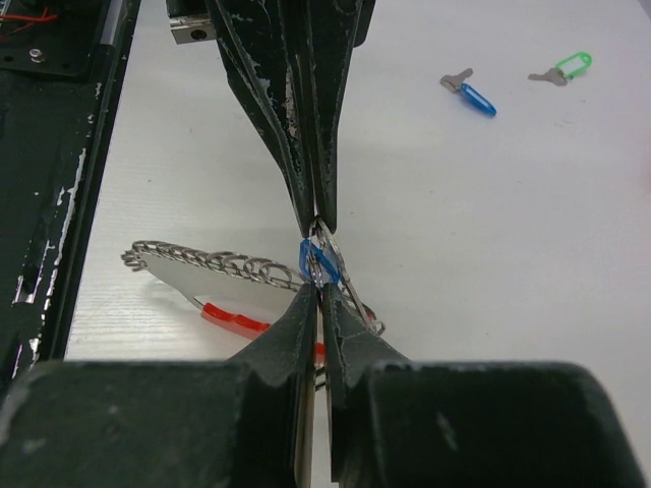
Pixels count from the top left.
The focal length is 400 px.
[request] Where in the image do you see a blue key, and how far from the camera (in cm)?
[reply] column 313, row 262, 14.6 centimetres
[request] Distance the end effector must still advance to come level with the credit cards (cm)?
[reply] no credit cards in view
